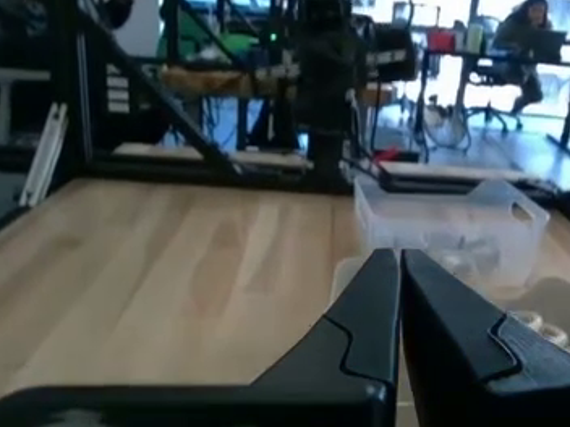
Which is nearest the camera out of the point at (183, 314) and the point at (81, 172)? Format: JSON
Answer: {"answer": "point at (183, 314)"}
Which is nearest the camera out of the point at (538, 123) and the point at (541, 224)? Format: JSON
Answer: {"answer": "point at (541, 224)"}
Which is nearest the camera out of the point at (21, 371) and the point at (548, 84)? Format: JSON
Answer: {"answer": "point at (21, 371)"}
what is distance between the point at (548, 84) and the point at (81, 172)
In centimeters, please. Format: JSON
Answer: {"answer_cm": 435.0}
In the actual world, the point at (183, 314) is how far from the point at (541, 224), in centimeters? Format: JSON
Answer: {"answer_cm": 35.8}
